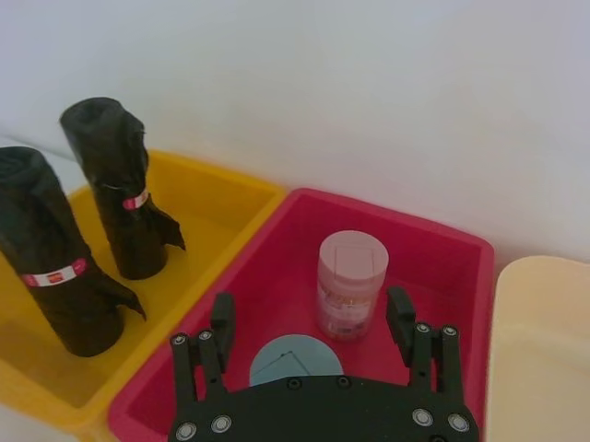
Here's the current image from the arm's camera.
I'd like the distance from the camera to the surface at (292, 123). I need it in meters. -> I'd say 0.330 meters.
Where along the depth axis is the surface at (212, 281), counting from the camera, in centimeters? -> About 25.5 centimeters from the camera.
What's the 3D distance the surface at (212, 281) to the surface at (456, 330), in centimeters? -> approx 16.5 centimeters
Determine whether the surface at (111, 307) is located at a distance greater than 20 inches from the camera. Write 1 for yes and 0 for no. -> 0
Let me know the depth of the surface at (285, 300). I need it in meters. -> Roughly 0.328 meters from the viewpoint.
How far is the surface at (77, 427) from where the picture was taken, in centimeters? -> I'd estimate 18.1 centimeters.
